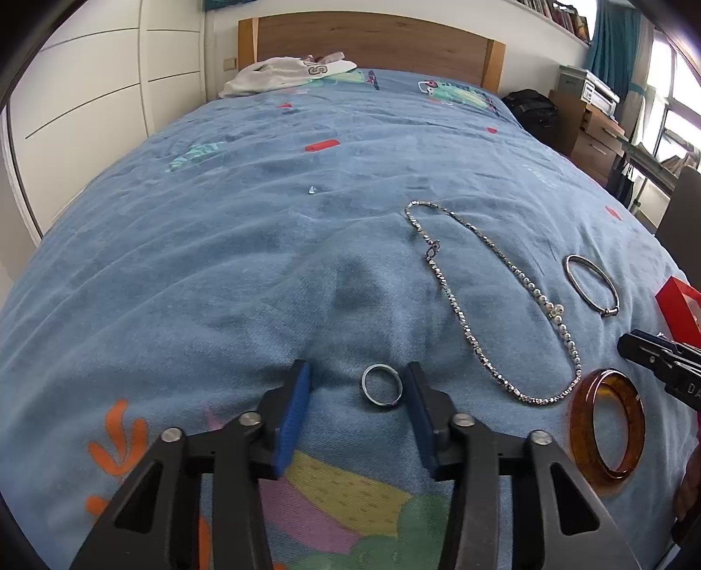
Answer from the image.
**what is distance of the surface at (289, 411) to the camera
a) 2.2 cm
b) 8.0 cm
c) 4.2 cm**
b

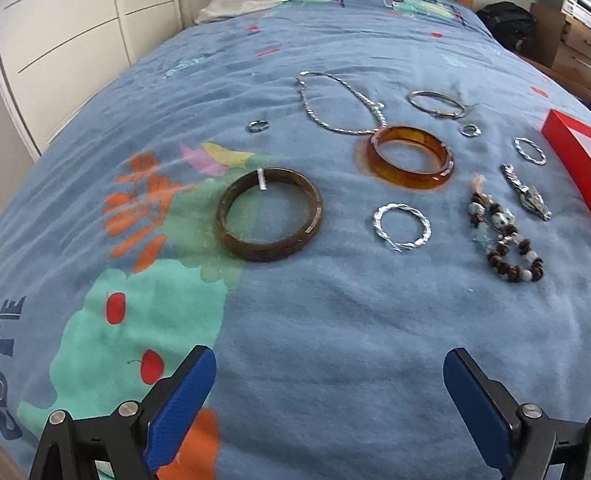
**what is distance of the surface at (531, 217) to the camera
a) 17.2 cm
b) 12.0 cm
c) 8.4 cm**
a

